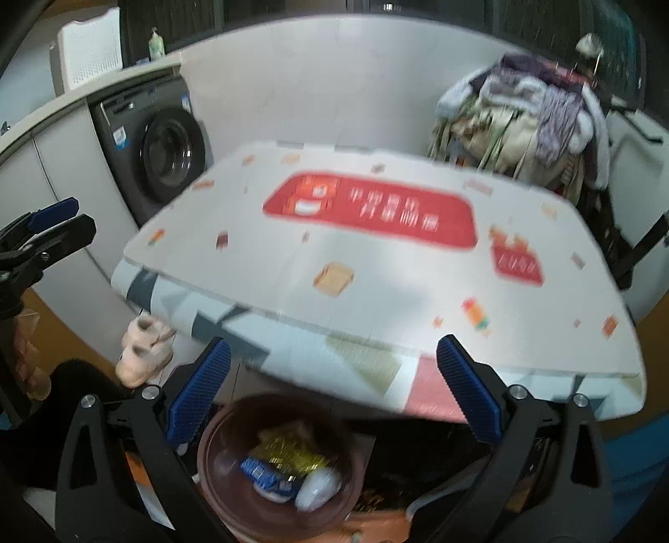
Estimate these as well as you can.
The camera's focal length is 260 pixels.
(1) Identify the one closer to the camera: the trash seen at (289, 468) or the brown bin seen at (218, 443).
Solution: The brown bin
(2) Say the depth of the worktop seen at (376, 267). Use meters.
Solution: 0.339m
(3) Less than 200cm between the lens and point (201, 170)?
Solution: Yes
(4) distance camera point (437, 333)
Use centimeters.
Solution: 26.6cm
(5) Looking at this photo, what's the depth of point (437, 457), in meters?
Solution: 0.523m
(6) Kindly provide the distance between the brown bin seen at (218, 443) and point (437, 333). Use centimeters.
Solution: 39.3cm
